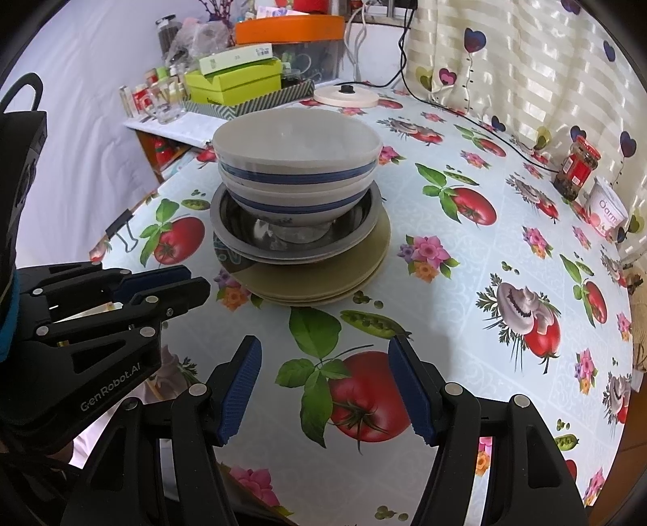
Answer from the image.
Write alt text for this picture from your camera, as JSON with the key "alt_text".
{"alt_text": "Black robot gripper with blue pads in front of stacked bowls and plates on a table with a tomato and flower print cloth"}
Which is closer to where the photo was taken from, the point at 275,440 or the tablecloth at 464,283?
point at 275,440
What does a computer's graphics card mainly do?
Renders images for the display
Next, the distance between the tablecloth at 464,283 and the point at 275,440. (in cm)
20.5
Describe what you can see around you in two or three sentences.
A table covered with a patterned cloth of tomatoes, mushrooms and pink flowers holds a stack of bowls and plates, with a couple of jars or tubs near the right edge. Behind it are a yellow-green box, a container with an orange lid and various bottles, next to a pale curtain decorated with hearts. Black robotic gripper parts with blue pads reach in from the left and bottom.
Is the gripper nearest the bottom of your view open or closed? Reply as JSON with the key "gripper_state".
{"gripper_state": "open"}
